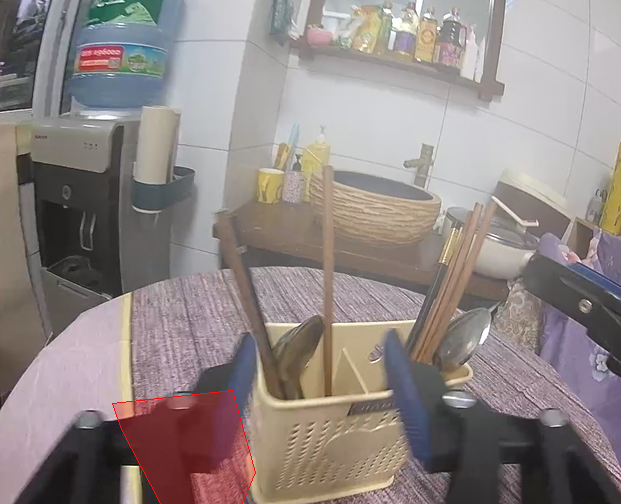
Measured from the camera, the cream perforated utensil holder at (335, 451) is 18.8 centimetres away.
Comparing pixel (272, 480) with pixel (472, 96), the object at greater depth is pixel (472, 96).
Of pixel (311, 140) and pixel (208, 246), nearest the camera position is pixel (208, 246).
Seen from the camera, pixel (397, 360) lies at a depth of 10.3 centimetres.
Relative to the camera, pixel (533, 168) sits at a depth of 102.9 centimetres.
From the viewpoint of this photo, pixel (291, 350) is 19.0 centimetres away.
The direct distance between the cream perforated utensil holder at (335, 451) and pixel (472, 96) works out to 120.2 centimetres.
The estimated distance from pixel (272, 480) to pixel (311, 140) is 111.2 centimetres.
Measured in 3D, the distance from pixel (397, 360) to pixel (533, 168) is 129.4 centimetres.
